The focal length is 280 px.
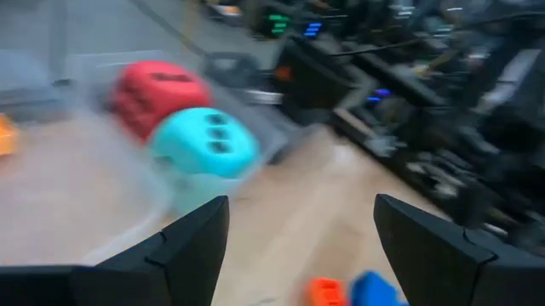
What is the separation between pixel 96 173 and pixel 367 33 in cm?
102.6

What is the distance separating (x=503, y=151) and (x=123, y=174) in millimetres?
468

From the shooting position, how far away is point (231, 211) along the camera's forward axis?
0.318 metres

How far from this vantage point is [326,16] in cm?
500.3

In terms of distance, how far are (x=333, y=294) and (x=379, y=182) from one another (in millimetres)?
348

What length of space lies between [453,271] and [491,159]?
0.381 metres

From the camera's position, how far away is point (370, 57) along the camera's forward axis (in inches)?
39.33

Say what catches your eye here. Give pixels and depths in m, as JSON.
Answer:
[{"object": "teal die", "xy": [204, 139], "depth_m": 0.251}, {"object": "red die", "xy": [157, 92], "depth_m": 0.276}]

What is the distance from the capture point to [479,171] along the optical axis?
35.6cm

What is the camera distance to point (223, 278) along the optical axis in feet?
0.826

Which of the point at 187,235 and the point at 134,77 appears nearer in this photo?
the point at 187,235

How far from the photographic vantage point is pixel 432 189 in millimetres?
621

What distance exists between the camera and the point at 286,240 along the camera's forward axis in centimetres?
32.4

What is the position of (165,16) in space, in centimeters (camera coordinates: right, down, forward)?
(-121.0, -154.8, 303.5)

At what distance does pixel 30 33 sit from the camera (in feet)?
5.621

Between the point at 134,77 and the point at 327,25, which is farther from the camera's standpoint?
the point at 327,25

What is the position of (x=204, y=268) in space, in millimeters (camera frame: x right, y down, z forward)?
(-20, 33, 80)

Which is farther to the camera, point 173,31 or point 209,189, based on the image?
point 173,31
